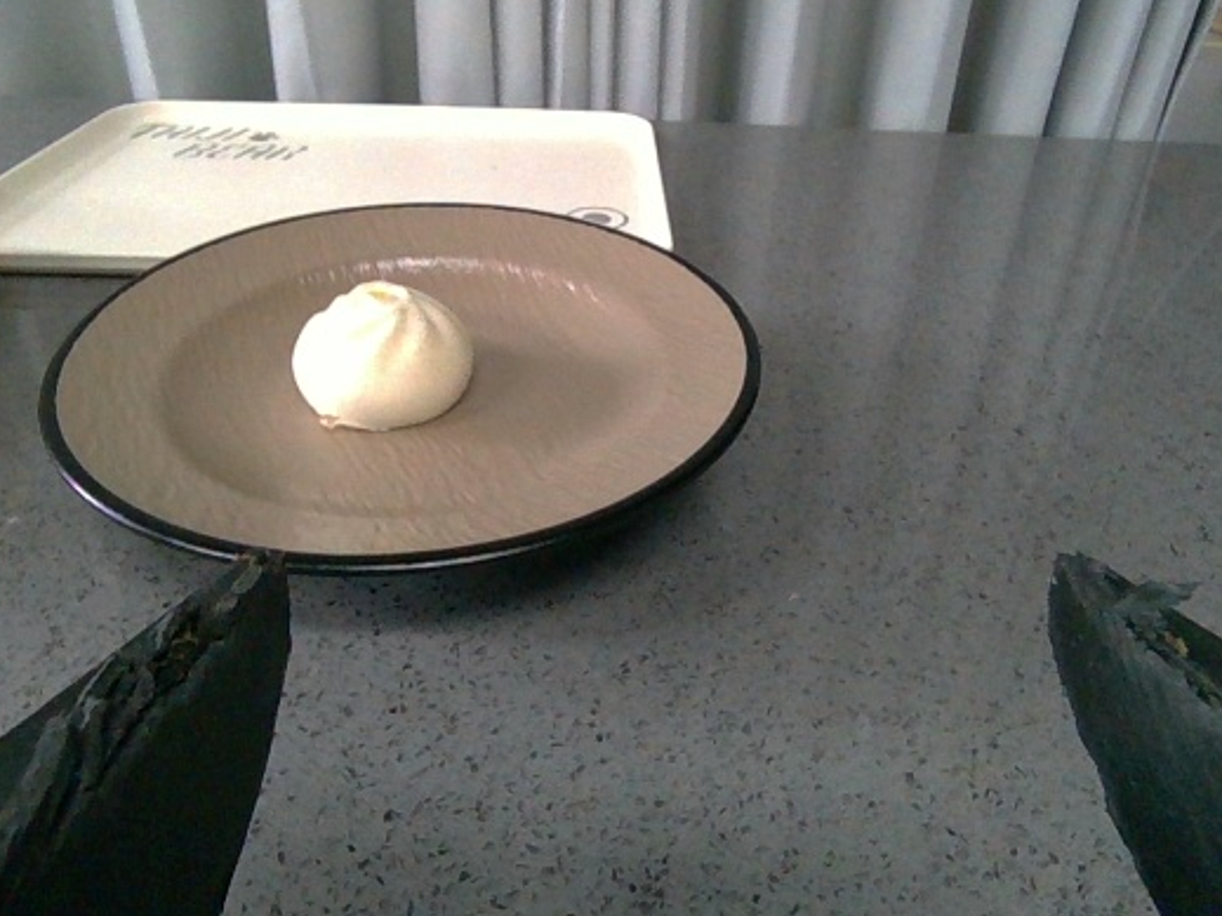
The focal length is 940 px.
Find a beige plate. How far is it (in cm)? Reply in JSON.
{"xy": [615, 375], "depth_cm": 32.4}
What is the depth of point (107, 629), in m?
0.26
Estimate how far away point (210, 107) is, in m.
0.68
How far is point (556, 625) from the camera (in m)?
0.26
